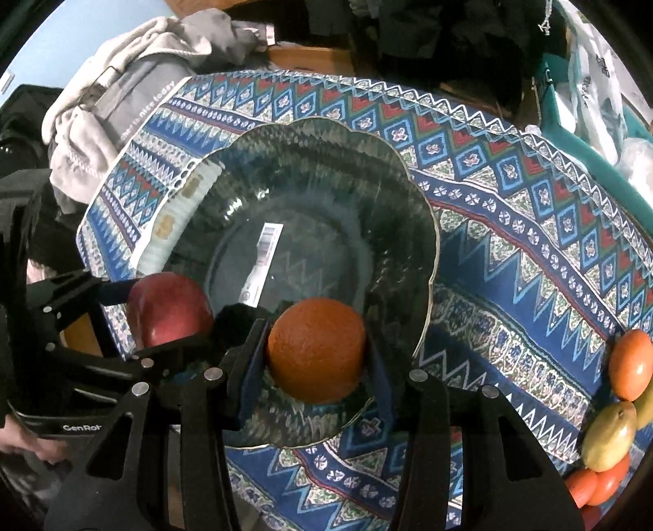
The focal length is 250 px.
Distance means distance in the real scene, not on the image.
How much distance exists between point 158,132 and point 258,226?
1.012ft

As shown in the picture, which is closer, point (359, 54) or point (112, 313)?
point (112, 313)

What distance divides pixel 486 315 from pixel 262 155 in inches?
8.92

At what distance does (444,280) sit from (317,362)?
0.102 metres

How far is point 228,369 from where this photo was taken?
0.080 m

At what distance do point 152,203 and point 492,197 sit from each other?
1.268ft

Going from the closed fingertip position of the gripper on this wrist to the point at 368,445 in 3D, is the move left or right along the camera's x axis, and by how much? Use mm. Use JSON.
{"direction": "right", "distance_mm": 31}

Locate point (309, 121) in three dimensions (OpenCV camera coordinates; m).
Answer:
(-0.005, -0.114, 0.179)

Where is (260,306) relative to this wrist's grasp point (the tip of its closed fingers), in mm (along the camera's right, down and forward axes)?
(-46, -2, 69)

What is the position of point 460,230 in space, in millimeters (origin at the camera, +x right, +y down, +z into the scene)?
(99, -23, 151)

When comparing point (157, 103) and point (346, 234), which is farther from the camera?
point (157, 103)

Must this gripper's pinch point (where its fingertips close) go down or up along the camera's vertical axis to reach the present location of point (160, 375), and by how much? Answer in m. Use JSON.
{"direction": "down", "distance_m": 0.021}

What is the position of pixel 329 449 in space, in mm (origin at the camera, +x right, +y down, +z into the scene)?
(9, 119, 129)

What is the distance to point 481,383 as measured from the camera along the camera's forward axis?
11.9cm

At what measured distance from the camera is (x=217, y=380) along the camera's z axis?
0.234 ft

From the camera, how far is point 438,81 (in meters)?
0.484

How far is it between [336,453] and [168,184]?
35.7 centimetres

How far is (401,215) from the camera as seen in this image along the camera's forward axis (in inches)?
5.58

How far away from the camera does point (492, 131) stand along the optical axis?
0.525ft

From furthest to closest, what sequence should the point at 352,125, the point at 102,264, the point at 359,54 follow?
the point at 359,54
the point at 102,264
the point at 352,125

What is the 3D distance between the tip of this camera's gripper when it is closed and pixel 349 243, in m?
0.082

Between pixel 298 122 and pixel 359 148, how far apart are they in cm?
6.1

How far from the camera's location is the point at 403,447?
118 millimetres

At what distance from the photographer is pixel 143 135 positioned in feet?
1.088

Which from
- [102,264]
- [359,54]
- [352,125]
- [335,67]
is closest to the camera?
[352,125]

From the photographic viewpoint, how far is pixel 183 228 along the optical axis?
0.805 feet

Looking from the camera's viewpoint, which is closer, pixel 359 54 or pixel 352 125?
pixel 352 125
